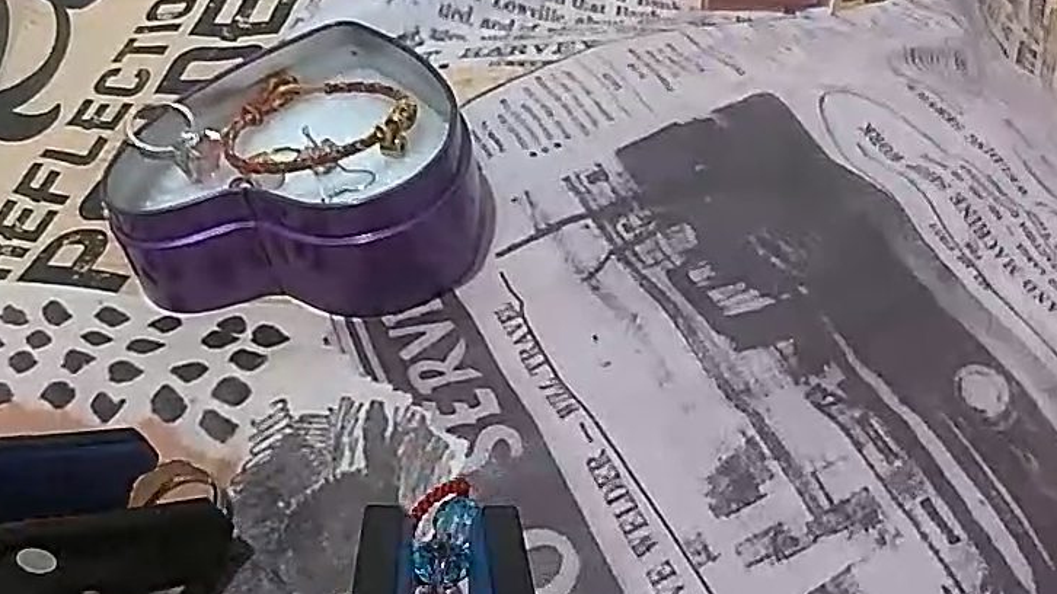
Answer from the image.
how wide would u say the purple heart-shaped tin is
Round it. I'd say 4 inches.
